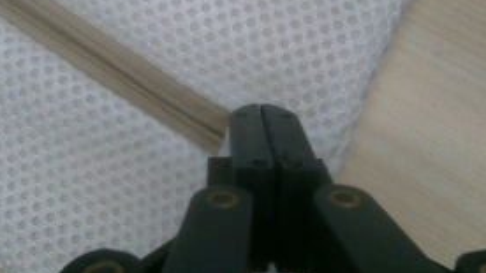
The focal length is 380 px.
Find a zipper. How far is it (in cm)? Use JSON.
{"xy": [34, 13], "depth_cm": 13.4}
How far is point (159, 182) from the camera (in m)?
0.098
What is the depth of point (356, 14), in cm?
11.7
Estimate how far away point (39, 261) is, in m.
0.108
